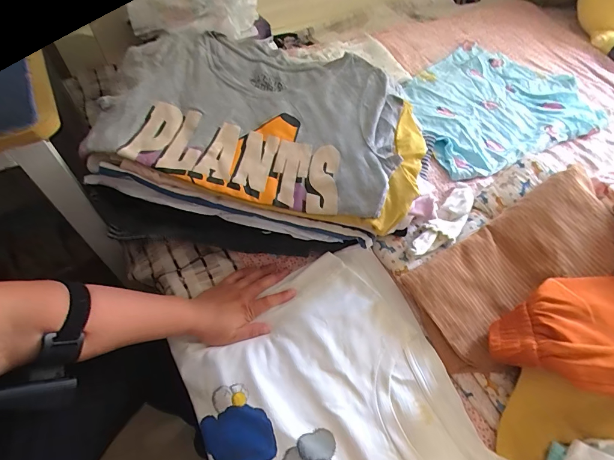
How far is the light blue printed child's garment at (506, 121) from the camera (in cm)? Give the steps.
Opposite edges: (427, 140), (575, 78)
Real size ≈ 33.9 cm
Apparent size = √((575 - 427)² + (140 - 78)²) = 160 px
Focal length ≈ 350 px
Distance = focal length × real size / apparent size = 350 × 33.9 / 160 = 74.2 cm
